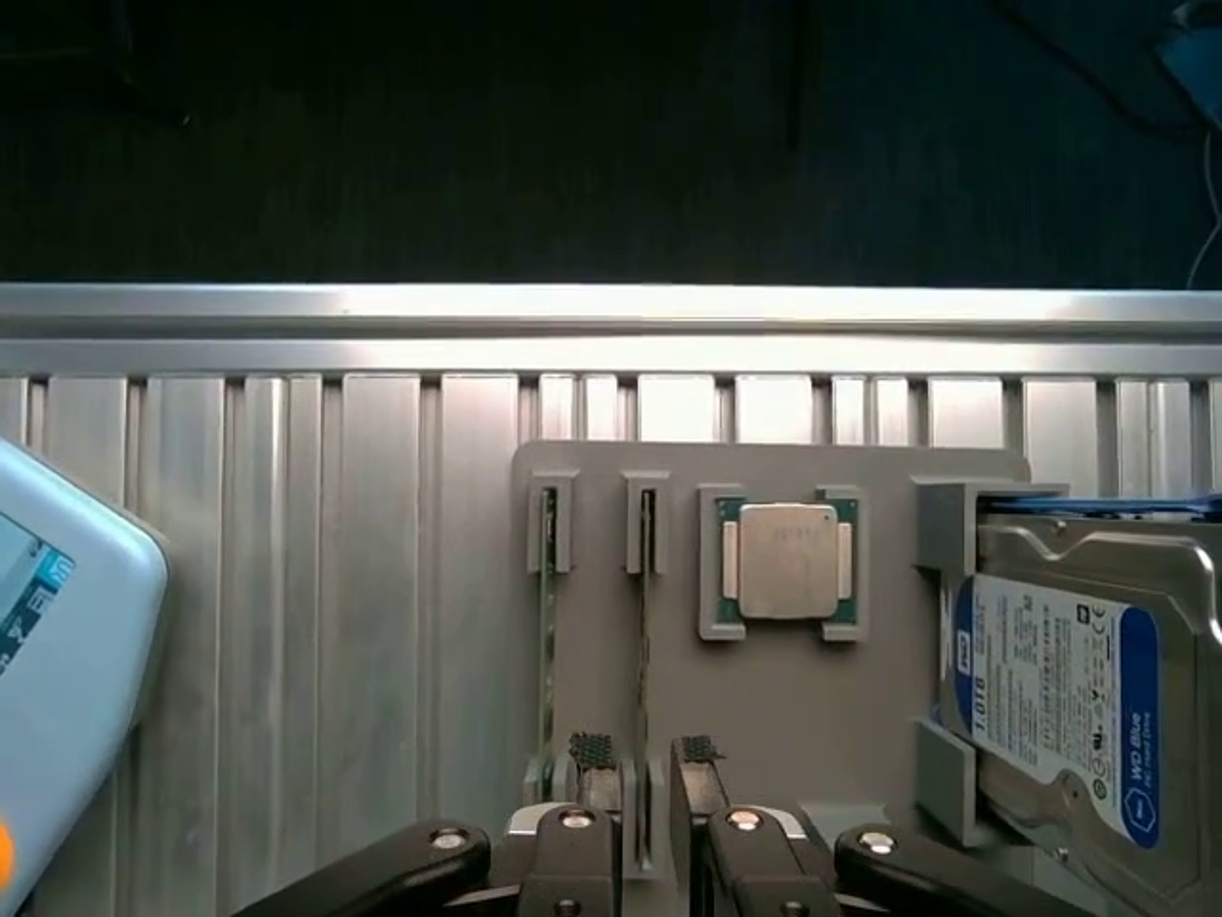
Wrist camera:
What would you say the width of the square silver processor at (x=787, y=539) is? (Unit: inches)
Approximately 1.5 inches.
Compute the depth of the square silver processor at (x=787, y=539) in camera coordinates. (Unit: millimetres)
The square silver processor at (x=787, y=539) sits about 283 millimetres away.
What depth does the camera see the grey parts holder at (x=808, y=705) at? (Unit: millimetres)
294 millimetres from the camera.
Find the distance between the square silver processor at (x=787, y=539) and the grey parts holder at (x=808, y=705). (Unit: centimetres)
It's about 6.8 centimetres.
